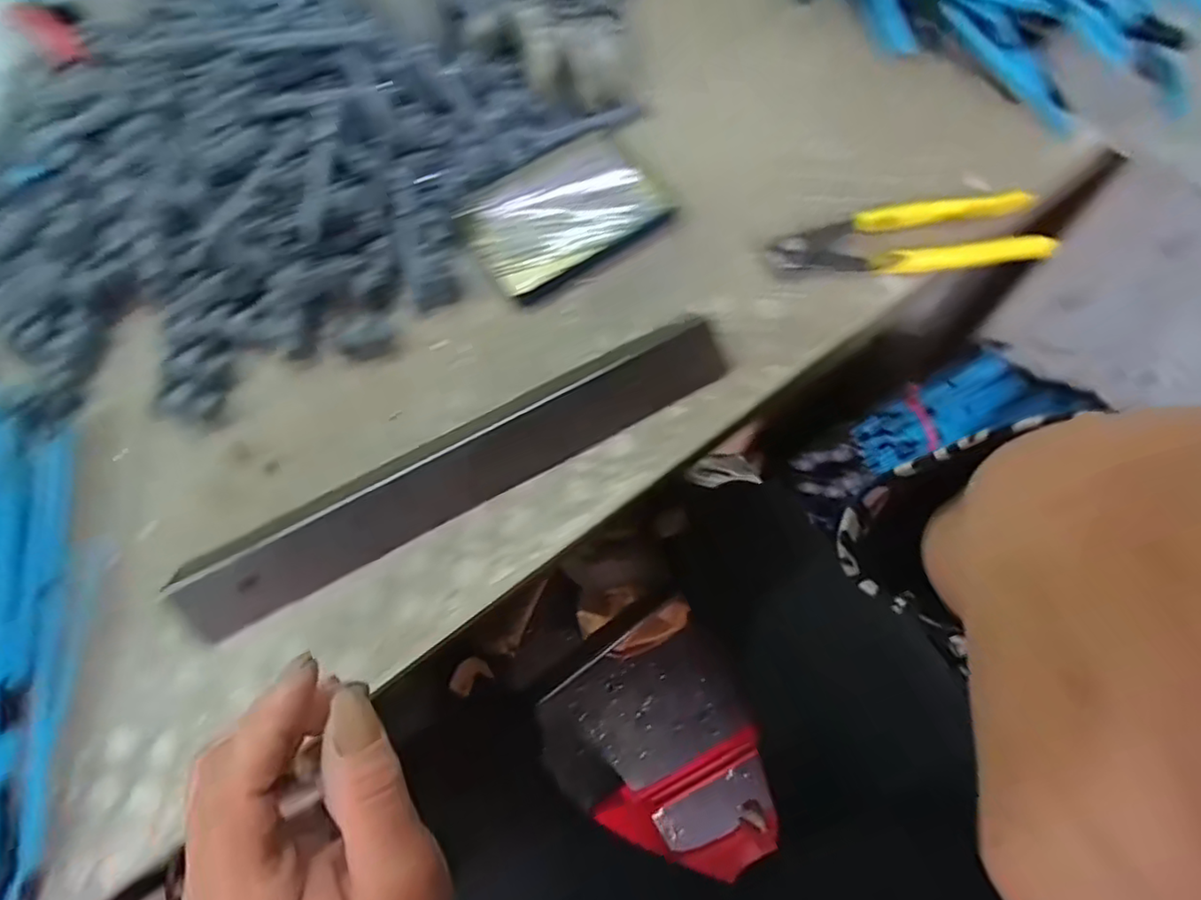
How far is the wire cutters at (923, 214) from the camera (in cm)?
37.5
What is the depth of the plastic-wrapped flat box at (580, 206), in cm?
40.4
